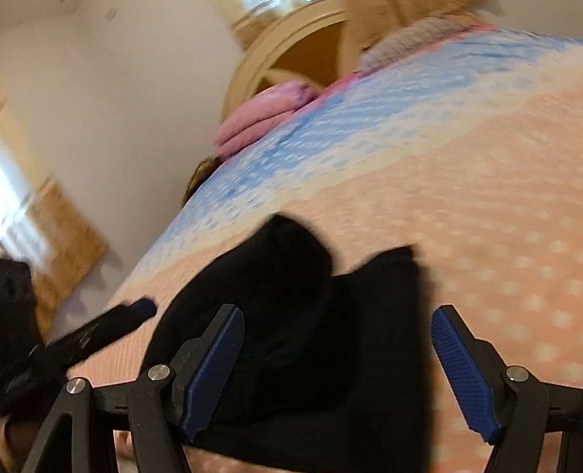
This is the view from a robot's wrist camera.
[request] The orange dotted cover at column 562, row 257 further away than the point at column 331, row 47? Return a boolean.
[reply] False
[request] What's the depth to the point at column 498, row 199? (in centimetres)
[reply] 20.3 cm.
[request] Checking: how far is the point at column 389, row 471 from my camera right now? (in centimetres)
[reply] 12.3 cm.
[request] Guess how far the point at column 568, row 364 is from the lens. (in centimetres)
[reply] 9.2 cm.
